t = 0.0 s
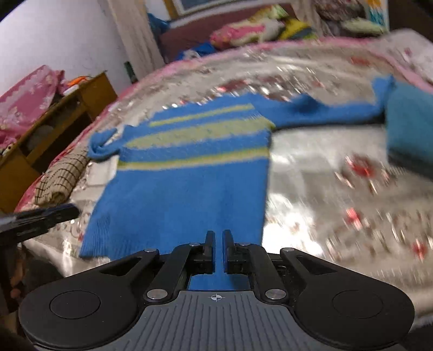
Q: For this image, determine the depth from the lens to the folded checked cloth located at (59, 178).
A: 16.7 inches
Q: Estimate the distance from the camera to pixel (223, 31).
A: 58.5 inches
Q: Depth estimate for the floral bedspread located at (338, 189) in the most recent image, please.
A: 9.2 inches
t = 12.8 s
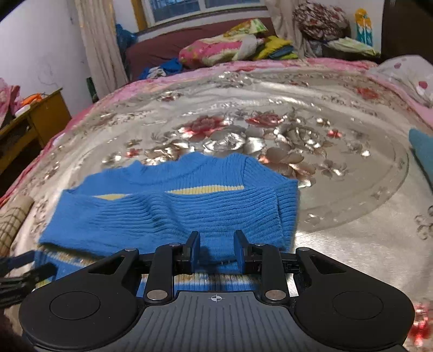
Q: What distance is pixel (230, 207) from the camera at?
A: 7.4 inches
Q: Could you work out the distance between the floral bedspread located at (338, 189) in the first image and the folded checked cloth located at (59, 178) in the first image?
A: 24.2 inches
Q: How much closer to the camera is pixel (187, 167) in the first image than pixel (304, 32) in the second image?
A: 37.5 inches
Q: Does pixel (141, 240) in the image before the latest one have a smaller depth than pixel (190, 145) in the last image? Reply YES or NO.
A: YES
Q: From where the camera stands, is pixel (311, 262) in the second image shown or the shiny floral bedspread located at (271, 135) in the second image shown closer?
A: pixel (311, 262) in the second image shown
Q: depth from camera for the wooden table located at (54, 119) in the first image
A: 39.7 inches
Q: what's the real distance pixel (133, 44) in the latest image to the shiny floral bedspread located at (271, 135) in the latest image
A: 88.5 inches
